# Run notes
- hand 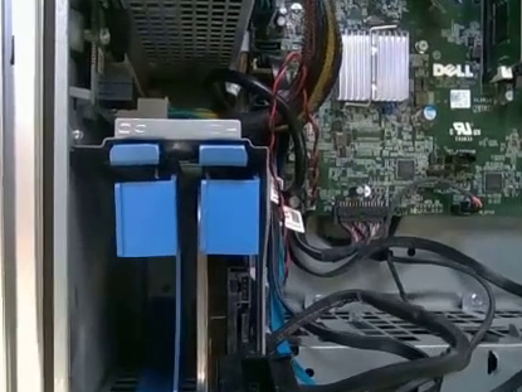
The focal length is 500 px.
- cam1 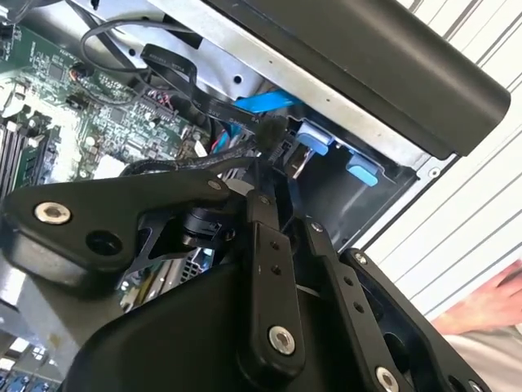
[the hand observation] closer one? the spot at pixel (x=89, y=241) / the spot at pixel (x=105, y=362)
the spot at pixel (x=89, y=241)

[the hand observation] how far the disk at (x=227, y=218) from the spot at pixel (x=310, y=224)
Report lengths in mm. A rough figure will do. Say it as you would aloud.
one hundred fifty-seven millimetres

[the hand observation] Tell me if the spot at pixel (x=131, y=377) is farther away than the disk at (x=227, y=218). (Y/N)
Y

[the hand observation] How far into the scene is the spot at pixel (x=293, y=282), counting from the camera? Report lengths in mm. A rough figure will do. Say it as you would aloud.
three hundred twenty-six millimetres

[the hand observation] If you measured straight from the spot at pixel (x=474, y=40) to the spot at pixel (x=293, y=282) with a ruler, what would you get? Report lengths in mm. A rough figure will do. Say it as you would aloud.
one hundred ninety-three millimetres

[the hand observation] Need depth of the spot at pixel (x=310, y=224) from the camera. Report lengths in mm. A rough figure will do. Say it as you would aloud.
three hundred twenty-four millimetres

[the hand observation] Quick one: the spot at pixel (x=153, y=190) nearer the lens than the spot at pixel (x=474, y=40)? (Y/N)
Y

